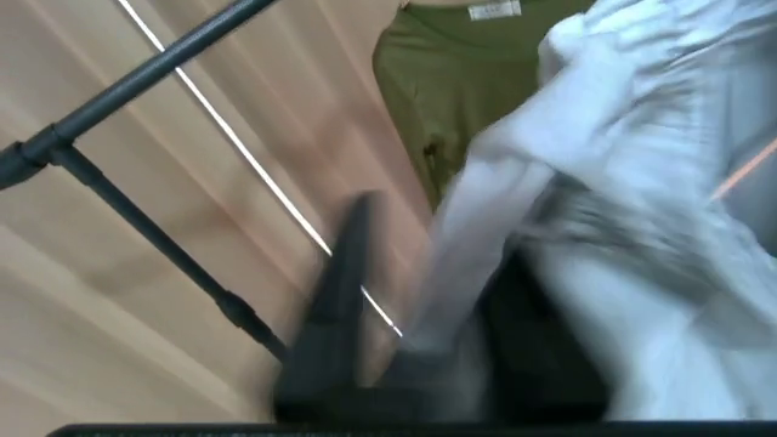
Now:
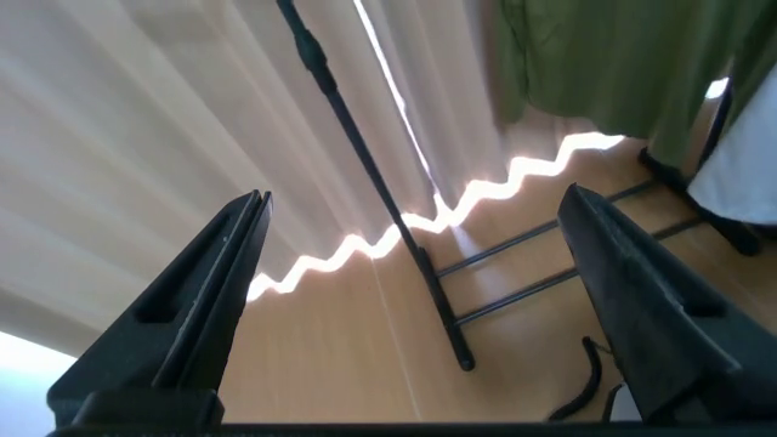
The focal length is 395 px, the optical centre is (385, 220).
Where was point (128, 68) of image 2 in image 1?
[76, 322]
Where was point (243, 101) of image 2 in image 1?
[197, 327]
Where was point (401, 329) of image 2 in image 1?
out of view
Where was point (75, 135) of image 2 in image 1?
[21, 394]
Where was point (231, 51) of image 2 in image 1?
[178, 287]
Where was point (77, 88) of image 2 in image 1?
[23, 349]
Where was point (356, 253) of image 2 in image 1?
out of view
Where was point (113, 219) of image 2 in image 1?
out of view
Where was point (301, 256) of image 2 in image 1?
out of view
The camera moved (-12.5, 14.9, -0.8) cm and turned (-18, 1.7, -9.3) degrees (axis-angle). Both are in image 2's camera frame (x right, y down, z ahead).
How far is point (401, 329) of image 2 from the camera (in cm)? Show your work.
Match in image 1: out of view, so can't triangulate
Estimated depth ≈ 114.1 cm
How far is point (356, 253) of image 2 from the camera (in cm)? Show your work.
Match in image 1: out of view, so can't triangulate
Estimated depth ≈ 133.1 cm
